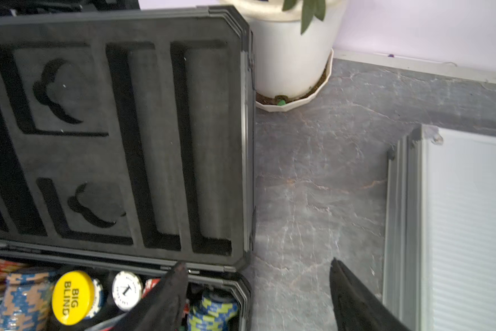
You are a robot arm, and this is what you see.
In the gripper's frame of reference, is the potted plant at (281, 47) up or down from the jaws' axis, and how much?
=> up: 10.2 centimetres
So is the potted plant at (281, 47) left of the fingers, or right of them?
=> right
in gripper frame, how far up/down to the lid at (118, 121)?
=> up: 4.8 centimetres
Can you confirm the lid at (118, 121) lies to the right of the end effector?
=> no
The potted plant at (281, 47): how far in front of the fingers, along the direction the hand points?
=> around 16.4 centimetres
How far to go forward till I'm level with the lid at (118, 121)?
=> around 9.7 centimetres
